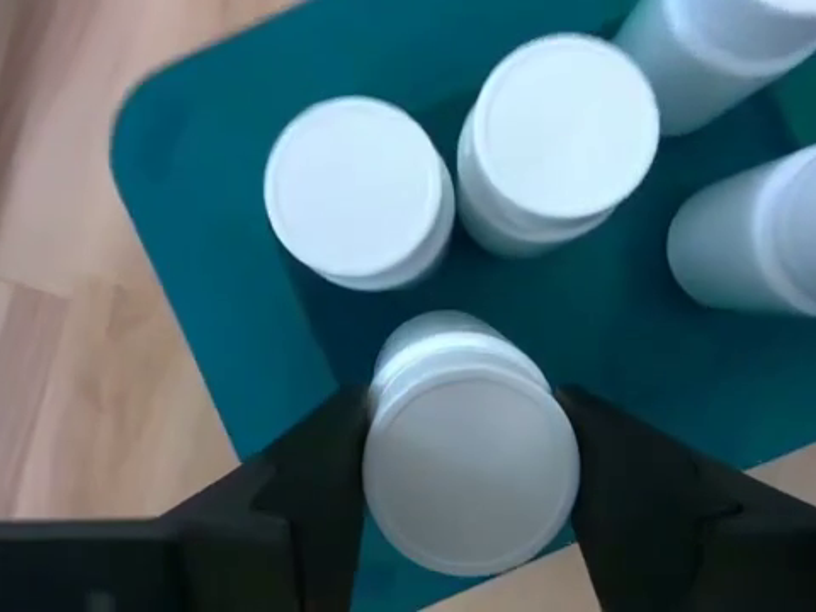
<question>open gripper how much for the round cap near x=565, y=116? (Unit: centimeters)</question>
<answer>3.5</answer>
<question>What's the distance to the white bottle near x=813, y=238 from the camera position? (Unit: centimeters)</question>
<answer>10.8</answer>
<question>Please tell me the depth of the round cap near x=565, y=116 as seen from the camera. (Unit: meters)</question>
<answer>0.105</answer>
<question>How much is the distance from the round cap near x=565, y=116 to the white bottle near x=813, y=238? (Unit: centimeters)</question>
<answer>5.5</answer>
